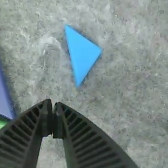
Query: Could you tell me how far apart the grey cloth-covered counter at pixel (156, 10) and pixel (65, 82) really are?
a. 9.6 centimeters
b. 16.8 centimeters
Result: a. 9.6 centimeters
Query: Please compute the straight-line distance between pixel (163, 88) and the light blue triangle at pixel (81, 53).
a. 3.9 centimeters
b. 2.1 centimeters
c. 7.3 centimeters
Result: c. 7.3 centimeters
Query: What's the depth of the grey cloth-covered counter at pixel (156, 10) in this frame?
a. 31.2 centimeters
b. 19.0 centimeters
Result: b. 19.0 centimeters
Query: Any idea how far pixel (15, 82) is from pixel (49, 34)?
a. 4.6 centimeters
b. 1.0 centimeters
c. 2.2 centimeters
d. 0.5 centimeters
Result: a. 4.6 centimeters
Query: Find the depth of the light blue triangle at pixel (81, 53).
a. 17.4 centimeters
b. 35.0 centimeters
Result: a. 17.4 centimeters
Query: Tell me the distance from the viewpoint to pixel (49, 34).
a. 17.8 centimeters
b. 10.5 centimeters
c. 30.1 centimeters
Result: a. 17.8 centimeters
